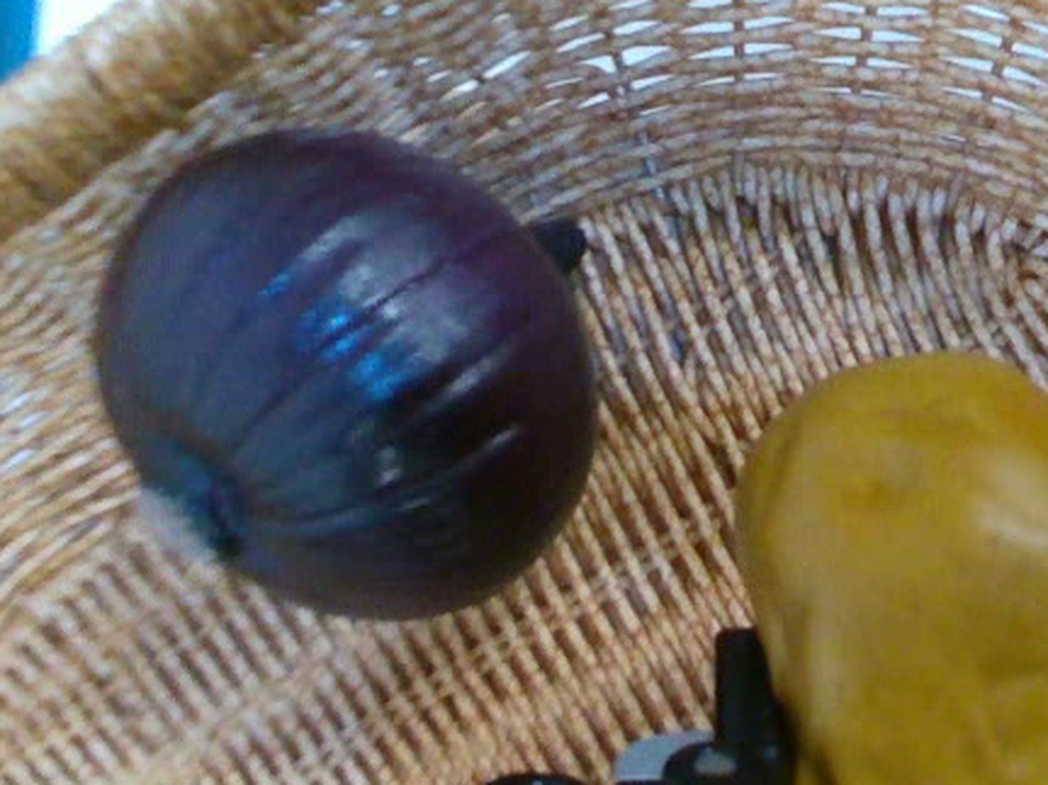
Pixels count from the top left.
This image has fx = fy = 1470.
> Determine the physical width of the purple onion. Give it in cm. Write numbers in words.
Seven centimetres.
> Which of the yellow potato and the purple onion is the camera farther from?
The purple onion.
